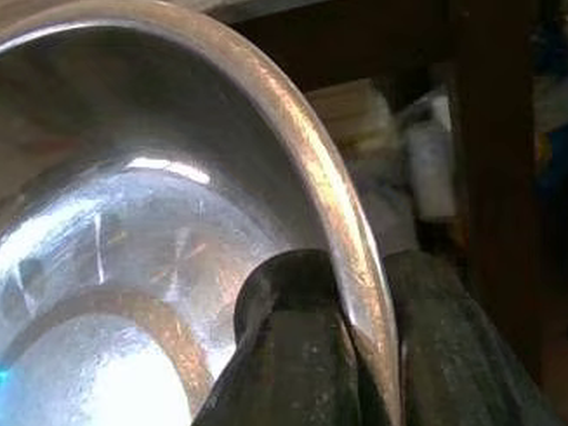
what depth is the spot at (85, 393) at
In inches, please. 5.8
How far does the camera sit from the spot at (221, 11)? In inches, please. 18.7
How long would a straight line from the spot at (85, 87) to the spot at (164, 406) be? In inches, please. 2.6
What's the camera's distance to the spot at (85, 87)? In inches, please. 5.7
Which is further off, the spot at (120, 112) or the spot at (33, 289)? spot at (33, 289)
